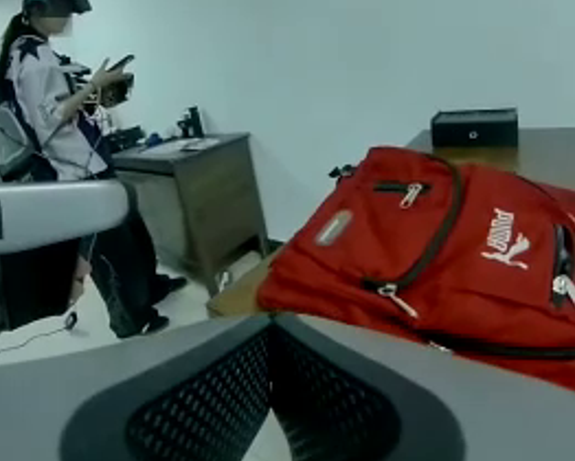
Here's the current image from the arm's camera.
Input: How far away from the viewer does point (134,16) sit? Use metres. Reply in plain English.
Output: Point (134,16) is at a depth of 1.810 metres.
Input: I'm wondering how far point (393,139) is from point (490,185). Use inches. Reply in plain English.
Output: A string stretched from point (490,185) to point (393,139) would measure 34.6 inches.
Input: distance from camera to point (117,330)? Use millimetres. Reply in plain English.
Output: In camera coordinates, point (117,330) has a depth of 1426 millimetres.
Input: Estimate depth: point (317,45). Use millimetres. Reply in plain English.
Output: The range from the camera to point (317,45) is 1180 millimetres.
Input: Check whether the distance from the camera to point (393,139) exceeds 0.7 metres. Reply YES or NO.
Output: YES
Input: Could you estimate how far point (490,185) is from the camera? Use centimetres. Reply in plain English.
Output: Looking through the camera, point (490,185) is about 37.3 centimetres away.
